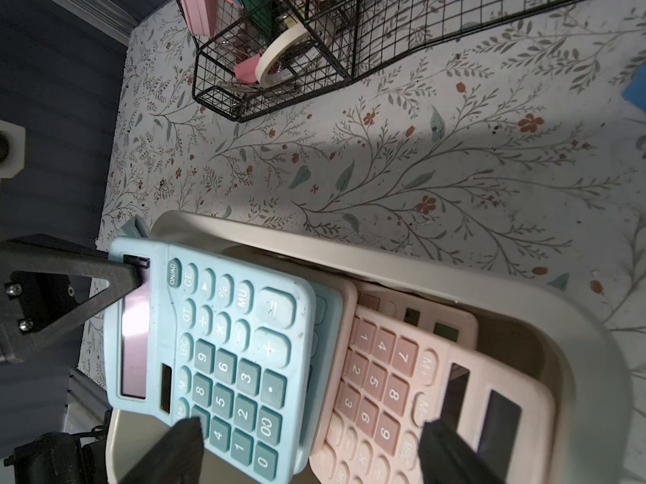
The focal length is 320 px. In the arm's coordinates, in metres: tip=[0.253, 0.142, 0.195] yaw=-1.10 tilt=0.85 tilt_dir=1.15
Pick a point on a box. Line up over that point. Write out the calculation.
Box: at (414, 265)
Where the gripper would land: (420, 379)
Gap right in the image ≈ 0.016 m
Gap up in the image ≈ 0.051 m
Image right, in the arm's axes = (cos(yaw), sin(yaw)) = (cos(-1.10), sin(-1.10)) = (0.454, -0.891)
Image up, in the arm's axes = (-sin(yaw), cos(yaw)) = (0.891, 0.454)
Move = gap right × image right + gap up × image up = 0.016 × (0.454, -0.891) + 0.051 × (0.891, 0.454) = (0.053, 0.009) m
New position = tip + move = (0.253, 0.142) + (0.053, 0.009) = (0.306, 0.151) m
Length of the move = √(0.053² + 0.009²) = 0.054 m
Lined up to begin with (within 0.02 m)? 0.054 ≥ 0.02, so no
